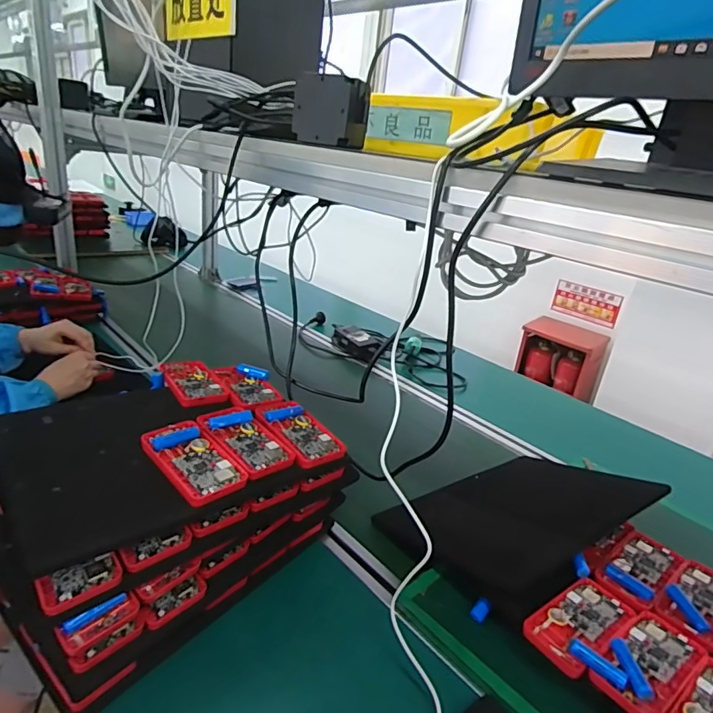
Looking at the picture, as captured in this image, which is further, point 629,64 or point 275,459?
point 275,459

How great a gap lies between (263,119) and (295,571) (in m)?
0.595

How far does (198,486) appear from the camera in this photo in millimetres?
482

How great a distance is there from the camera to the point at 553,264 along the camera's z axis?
2.308 m

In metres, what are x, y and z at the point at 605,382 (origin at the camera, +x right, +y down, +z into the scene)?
(1.027, 0.108, 2.009)

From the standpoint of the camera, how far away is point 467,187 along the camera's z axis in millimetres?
451

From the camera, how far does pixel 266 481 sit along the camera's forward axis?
52.8 centimetres

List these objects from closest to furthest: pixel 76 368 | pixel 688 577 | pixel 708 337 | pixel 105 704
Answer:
pixel 105 704, pixel 688 577, pixel 76 368, pixel 708 337

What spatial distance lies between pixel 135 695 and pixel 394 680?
0.251 meters

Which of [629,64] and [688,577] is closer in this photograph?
[629,64]

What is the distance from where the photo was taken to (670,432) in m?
1.877

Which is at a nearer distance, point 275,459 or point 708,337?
point 275,459

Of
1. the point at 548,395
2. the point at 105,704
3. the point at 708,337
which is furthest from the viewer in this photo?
the point at 708,337

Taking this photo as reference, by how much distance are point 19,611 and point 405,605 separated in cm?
41.7

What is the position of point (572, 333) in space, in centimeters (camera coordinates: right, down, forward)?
(101.2, -10.7, 228.5)

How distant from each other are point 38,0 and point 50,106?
225 millimetres

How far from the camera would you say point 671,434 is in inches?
73.88

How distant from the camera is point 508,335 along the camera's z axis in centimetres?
231.0

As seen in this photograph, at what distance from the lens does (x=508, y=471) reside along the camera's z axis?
814 millimetres

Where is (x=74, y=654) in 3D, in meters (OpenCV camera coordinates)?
(-0.239, 0.253, 0.414)

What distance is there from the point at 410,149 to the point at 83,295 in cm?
92.0

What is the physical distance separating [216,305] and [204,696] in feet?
4.625

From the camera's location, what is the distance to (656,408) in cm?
190.6
